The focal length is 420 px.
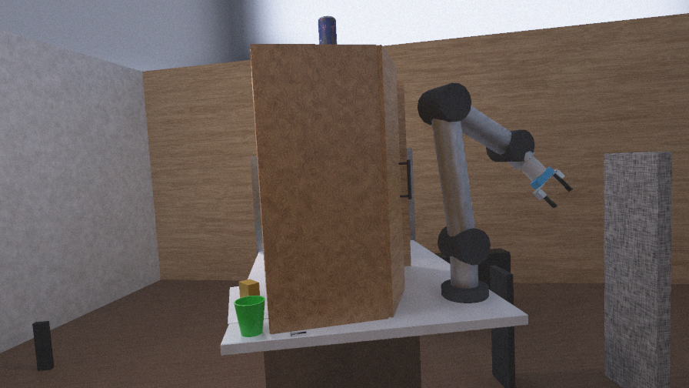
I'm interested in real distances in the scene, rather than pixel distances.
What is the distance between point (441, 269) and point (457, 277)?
34.6 cm

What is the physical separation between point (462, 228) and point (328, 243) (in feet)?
1.32

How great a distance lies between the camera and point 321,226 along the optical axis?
105.2 cm

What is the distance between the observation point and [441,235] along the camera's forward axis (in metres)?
1.27

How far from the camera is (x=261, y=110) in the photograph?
1004mm

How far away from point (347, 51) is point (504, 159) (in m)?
0.68

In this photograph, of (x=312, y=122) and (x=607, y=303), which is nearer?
(x=312, y=122)

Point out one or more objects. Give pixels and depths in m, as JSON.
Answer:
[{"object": "cup", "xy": [250, 315], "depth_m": 1.022}, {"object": "block", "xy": [248, 288], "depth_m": 1.294}]

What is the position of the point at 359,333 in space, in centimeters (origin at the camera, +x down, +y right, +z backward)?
(34.5, 3.7, -103.8)

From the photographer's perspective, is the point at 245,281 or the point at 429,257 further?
the point at 429,257

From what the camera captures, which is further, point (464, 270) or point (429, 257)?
point (429, 257)

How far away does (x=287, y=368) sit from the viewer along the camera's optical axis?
6.919ft

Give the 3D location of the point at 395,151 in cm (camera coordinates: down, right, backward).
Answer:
(-12.5, 15.0, -123.0)

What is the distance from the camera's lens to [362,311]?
109.0cm

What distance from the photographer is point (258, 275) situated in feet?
5.25

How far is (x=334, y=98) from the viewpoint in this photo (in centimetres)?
103.8

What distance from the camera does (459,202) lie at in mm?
1187

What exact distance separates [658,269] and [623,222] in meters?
0.29
